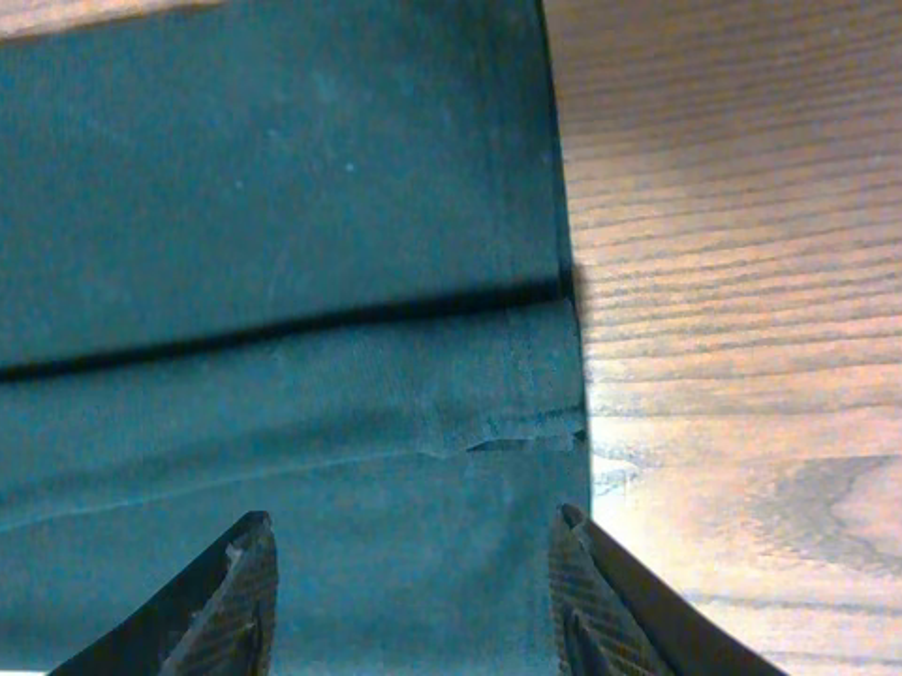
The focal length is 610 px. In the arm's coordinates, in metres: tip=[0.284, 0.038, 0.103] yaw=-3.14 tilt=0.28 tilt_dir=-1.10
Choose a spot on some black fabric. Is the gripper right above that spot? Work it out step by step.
Black fabric: at (194, 310)
Where the gripper would land: (451, 384)
Gap right in the picture ≈ -0.092 m
Gap up in the picture ≈ 0.021 m
Picture right, in the arm's axes = (cos(yaw), sin(yaw)) = (cos(-3.14), sin(-3.14)) = (-1.000, -0.002)
Picture up, in the arm's axes = (-sin(yaw), cos(yaw)) = (0.002, -1.000)
Move = gap right × picture right + gap up × picture up = -0.092 × (-1.000, -0.002) + 0.021 × (0.002, -1.000) = (0.092, -0.021) m
Goal = tip + move = (0.284, 0.038) + (0.092, -0.021) = (0.376, 0.017) m
Length of the move = √(0.092² + (-0.021)²) = 0.094 m
Lined up (within 0.02 m)? 0.094 ≥ 0.02, so no
